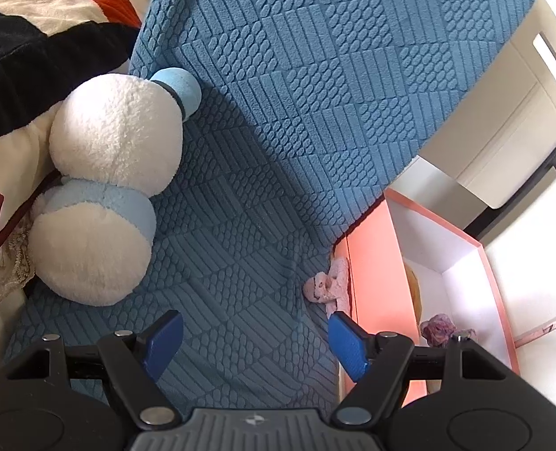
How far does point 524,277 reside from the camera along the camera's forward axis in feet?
1.819

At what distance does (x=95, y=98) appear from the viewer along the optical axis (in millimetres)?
239

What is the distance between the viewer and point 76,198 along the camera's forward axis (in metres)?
0.234

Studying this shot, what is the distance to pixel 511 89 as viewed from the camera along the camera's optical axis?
14.56 inches

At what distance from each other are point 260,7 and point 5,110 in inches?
9.78

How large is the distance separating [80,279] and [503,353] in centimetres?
61.0

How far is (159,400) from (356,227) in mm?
453

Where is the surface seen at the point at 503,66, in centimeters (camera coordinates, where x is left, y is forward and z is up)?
(-31.7, 34.4, 22.4)

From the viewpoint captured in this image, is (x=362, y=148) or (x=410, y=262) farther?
(x=410, y=262)

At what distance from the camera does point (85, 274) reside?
0.737 feet

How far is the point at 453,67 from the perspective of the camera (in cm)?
30.7

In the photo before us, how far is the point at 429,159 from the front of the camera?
0.464 metres

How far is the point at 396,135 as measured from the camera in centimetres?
37.5

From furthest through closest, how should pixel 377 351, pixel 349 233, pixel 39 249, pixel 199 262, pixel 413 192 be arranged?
pixel 413 192, pixel 349 233, pixel 199 262, pixel 39 249, pixel 377 351

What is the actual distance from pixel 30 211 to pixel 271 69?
27.9cm

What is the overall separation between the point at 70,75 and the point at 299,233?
1.202ft

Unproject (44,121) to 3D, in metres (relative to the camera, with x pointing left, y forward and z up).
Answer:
(0.203, 0.231, 0.096)

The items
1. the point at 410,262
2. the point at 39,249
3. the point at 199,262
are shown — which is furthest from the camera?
the point at 410,262

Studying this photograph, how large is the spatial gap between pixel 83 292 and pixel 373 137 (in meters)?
0.348

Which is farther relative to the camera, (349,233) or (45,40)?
(349,233)

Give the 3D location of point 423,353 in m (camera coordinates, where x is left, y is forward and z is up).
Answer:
(-0.046, 0.091, -0.039)

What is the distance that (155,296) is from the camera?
1.087 ft

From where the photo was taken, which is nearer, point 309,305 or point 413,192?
point 309,305
